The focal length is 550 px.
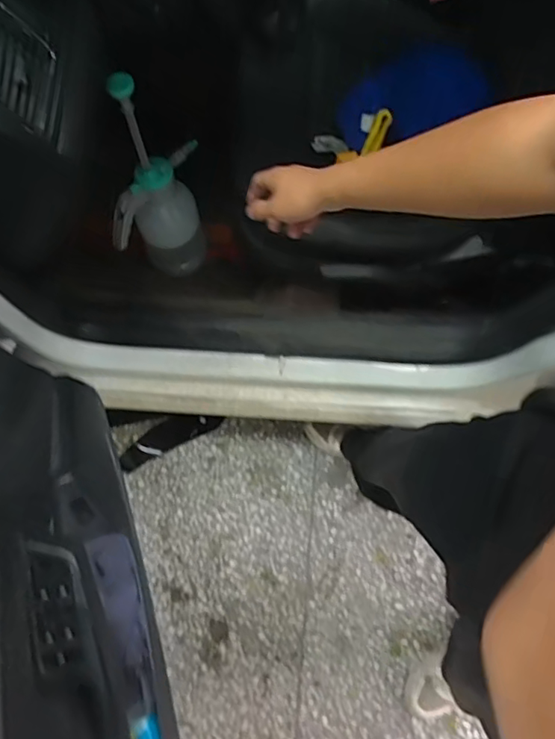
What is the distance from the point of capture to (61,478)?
0.741m

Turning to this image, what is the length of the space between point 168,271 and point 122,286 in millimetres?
100

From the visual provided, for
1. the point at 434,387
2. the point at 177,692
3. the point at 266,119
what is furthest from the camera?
the point at 177,692

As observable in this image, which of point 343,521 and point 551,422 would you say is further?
point 343,521

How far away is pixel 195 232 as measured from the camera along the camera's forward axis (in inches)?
44.56

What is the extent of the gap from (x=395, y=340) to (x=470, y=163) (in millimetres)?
633

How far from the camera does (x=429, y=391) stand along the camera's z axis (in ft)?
3.538

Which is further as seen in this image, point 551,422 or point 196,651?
point 196,651

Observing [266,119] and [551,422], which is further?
[266,119]

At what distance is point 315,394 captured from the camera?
110.9cm

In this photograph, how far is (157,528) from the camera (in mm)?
1306

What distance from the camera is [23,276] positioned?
847mm

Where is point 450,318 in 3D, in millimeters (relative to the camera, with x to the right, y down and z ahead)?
(349, -104, 1130)

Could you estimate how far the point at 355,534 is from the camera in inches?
52.19

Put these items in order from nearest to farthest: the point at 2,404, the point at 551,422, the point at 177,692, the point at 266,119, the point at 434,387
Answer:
1. the point at 551,422
2. the point at 2,404
3. the point at 266,119
4. the point at 434,387
5. the point at 177,692

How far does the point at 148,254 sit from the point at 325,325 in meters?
0.396

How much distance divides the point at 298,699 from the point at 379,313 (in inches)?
34.77

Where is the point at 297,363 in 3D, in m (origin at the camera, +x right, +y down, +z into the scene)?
(0.039, -0.012, 1.077)

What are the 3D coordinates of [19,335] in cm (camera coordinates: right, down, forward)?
(-46.5, -6.1, 96.6)

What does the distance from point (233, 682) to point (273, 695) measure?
9.5 cm

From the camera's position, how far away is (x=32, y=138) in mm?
585

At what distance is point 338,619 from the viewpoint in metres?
1.277

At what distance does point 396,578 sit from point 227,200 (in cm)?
93.9
